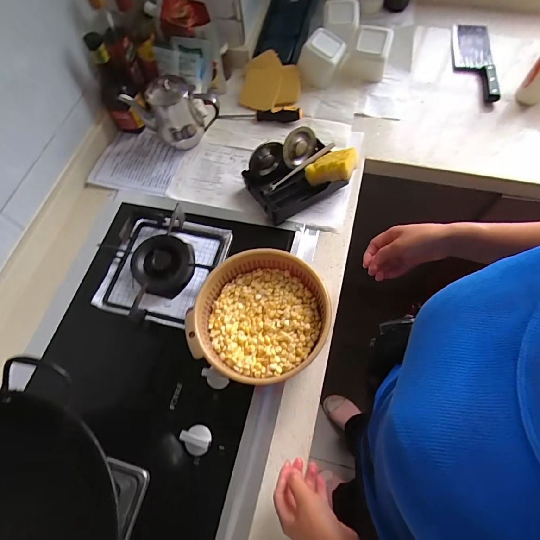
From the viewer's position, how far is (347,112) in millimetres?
804

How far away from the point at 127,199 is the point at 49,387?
432mm

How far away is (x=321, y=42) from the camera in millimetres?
795

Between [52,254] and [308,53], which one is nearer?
[52,254]

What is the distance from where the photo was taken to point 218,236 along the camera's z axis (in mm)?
668

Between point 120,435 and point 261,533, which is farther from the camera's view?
point 120,435

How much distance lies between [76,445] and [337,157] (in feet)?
2.029

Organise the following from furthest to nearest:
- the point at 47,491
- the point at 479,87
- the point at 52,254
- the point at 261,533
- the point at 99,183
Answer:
the point at 479,87
the point at 99,183
the point at 52,254
the point at 261,533
the point at 47,491

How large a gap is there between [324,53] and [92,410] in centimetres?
92.7

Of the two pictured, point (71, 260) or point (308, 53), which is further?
point (308, 53)

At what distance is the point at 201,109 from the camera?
0.777m

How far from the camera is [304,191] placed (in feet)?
2.295

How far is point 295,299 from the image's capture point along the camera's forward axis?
1.866ft

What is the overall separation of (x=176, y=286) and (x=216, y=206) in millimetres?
194

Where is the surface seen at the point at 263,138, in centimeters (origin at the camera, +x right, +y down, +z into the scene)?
(-1.4, -29.6, 77.6)

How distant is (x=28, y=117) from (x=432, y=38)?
3.338 feet

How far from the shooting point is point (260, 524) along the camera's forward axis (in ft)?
1.636

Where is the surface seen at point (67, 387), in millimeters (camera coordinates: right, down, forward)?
(-240, 139, 409)

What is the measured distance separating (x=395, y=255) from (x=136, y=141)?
0.637 metres

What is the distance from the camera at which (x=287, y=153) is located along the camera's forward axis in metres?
0.693

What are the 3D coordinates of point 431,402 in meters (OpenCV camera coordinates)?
(0.120, 0.098, 0.255)

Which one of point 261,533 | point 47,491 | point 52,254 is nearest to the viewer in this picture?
point 47,491

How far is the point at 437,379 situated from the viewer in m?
0.260
